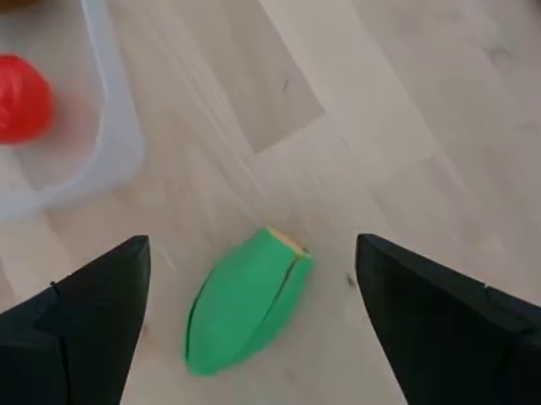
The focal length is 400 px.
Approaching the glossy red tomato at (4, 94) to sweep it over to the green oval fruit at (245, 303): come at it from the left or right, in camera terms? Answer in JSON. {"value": "left"}
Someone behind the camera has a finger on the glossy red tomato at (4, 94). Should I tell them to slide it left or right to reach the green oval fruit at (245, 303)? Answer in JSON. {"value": "right"}
